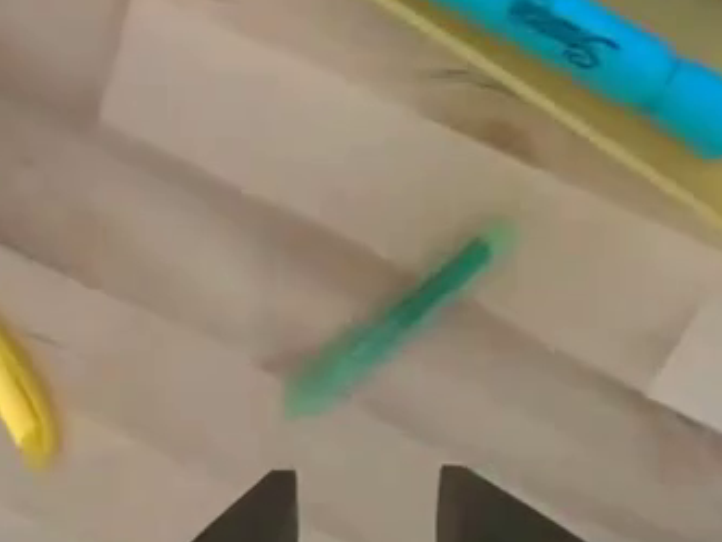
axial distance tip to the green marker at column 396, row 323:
11.9 cm
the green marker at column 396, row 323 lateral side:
right
